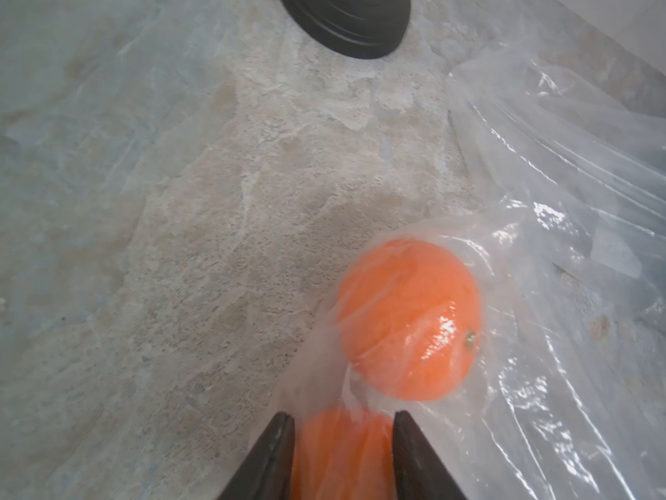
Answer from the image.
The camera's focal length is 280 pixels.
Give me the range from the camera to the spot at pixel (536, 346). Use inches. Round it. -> Looks like 8 inches.
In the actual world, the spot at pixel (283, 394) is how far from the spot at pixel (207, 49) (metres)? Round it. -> roughly 0.20 metres
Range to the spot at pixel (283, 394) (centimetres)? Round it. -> The camera is 14 centimetres from the spot at pixel (283, 394).
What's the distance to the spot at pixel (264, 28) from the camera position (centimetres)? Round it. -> 20 centimetres from the camera.
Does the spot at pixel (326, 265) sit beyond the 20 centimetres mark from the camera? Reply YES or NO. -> NO
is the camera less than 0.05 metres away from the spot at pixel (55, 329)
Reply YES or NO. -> NO
